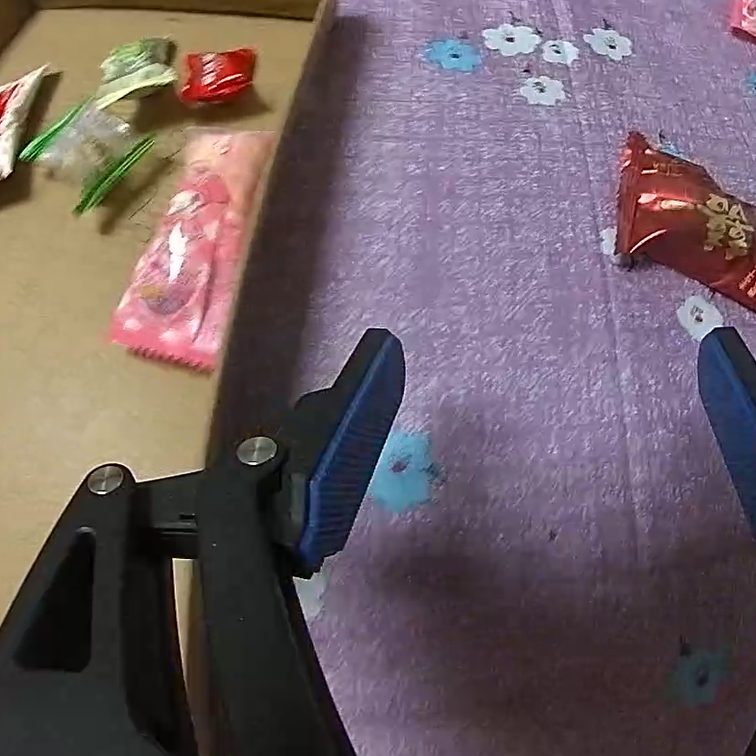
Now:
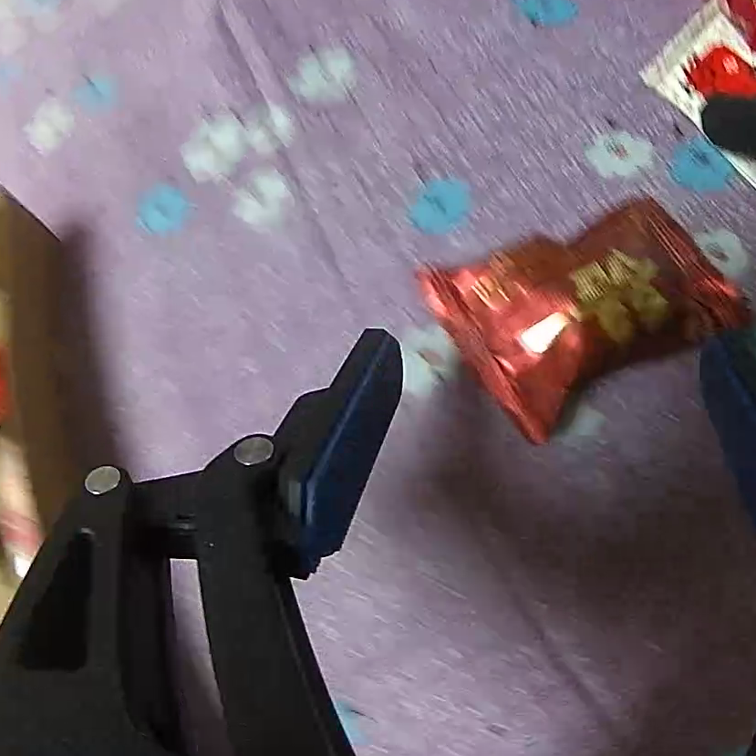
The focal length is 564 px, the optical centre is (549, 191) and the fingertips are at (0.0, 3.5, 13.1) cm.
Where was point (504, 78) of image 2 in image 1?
[730, 115]
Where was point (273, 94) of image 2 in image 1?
[569, 36]
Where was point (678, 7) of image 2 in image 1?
out of view
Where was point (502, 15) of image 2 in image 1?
[738, 76]
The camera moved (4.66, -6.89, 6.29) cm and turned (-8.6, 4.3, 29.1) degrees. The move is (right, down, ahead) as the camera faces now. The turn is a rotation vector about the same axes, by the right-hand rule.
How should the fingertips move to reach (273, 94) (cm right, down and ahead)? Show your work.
In image 1: (569, 36)
Lens distortion: too large to triangulate
Depth by eye: about 19.3 cm
Right of the camera: about -10.5 cm
Down from the camera: about -3.7 cm
Offset = (right, down, depth) - fingertips = (-10.5, -3.7, 19.3) - (0.0, 3.5, 13.1) = (-10.5, -7.2, 6.2) cm
Between the fingers? no
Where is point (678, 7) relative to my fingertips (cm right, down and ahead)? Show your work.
In image 1: out of view, so can't triangulate
Depth by eye: about 21.5 cm
Right of the camera: about 5.2 cm
Down from the camera: about -7.4 cm
Offset = (right, down, depth) - fingertips = (5.2, -7.4, 21.5) - (0.0, 3.5, 13.1) = (5.2, -10.9, 8.4) cm
Between the fingers? no
